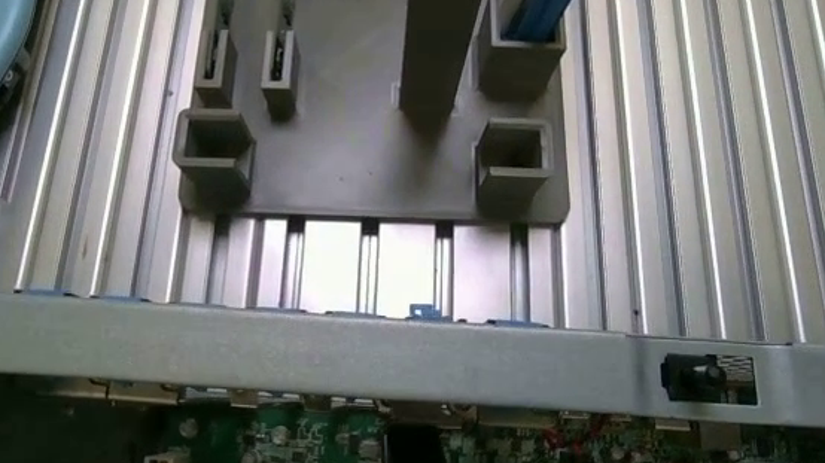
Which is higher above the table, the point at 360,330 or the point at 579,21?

The point at 360,330.

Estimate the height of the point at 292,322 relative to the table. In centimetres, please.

Roughly 17.3 centimetres.

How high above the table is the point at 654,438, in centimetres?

Roughly 2.3 centimetres.

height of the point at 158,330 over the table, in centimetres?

Roughly 17.2 centimetres.

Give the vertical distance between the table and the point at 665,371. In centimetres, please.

Roughly 17.2 centimetres.

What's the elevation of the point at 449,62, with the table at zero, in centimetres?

Roughly 5.6 centimetres.

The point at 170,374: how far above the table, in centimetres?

Roughly 17.2 centimetres.

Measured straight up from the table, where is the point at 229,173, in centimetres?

Roughly 3.4 centimetres.

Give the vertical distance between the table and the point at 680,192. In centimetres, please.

Roughly 0.0 centimetres.

